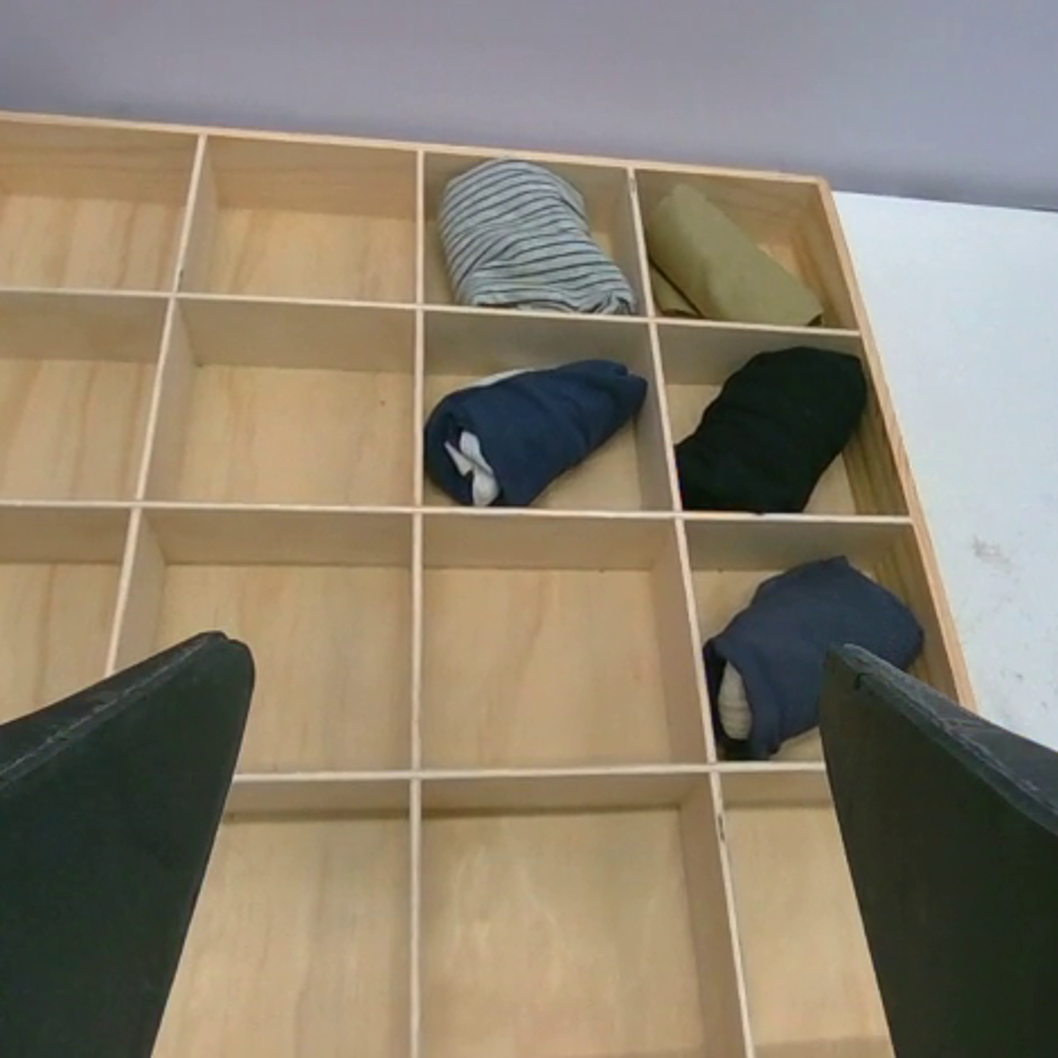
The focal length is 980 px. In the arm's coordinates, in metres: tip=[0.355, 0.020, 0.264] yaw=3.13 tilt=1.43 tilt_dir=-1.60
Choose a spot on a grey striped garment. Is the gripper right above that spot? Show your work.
Grey striped garment: pixel (530, 259)
Where the gripper would land: (448, 943)
Gap right in the image ~ 0.014 m
Gap up in the image ~ 0.306 m
Image right, in the arm's axes = (cos(yaw), sin(yaw)) = (cos(3.13), sin(3.13)) = (-1.000, 0.012)
Image up, in the arm's axes = (-sin(yaw), cos(yaw)) = (-0.012, -1.000)
Move = gap right * image right + gap up * image up = 0.014 * (-1.000, 0.012) + 0.306 * (-0.012, -1.000) = (-0.018, -0.306) m
Target = tip + move = (0.355, 0.020) + (-0.018, -0.306) = (0.337, -0.286) m
Distance to move = sqrt((-0.018)**2 + (-0.306)**2) = 0.307 m
Lined up (within 0.02 m)? 0.307 >= 0.02, so no
